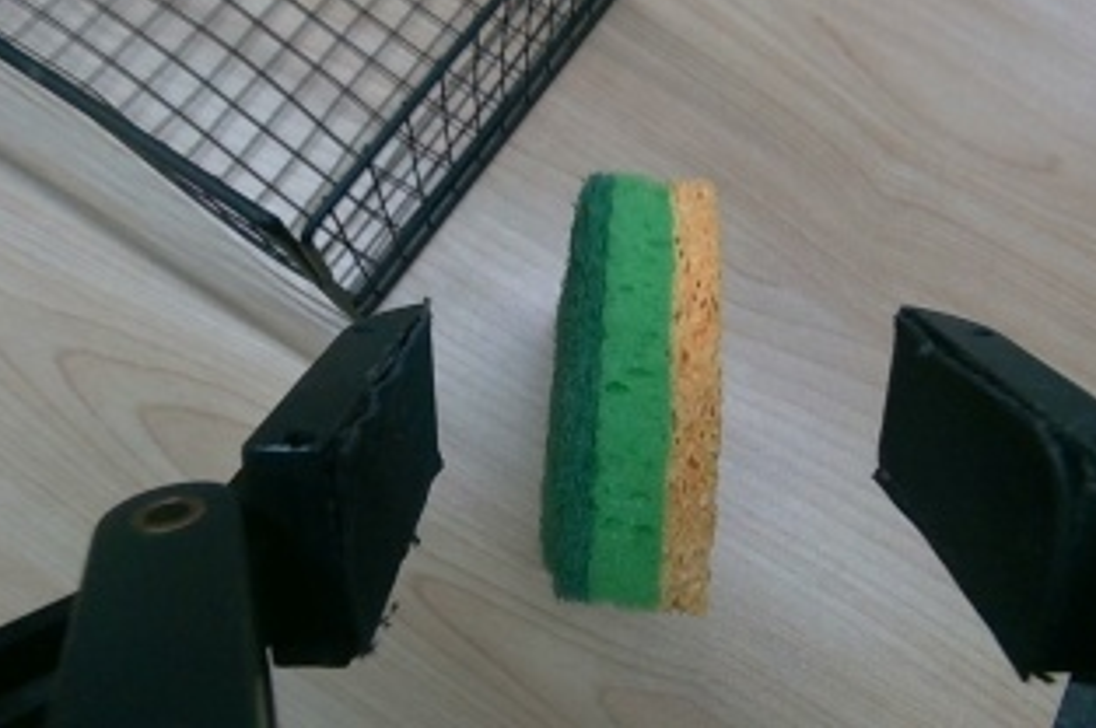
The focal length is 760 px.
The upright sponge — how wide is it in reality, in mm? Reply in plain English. Roughly 28 millimeters.
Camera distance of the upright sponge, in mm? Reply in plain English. That's 124 millimeters.
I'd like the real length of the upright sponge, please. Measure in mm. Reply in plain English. That's around 74 millimeters.
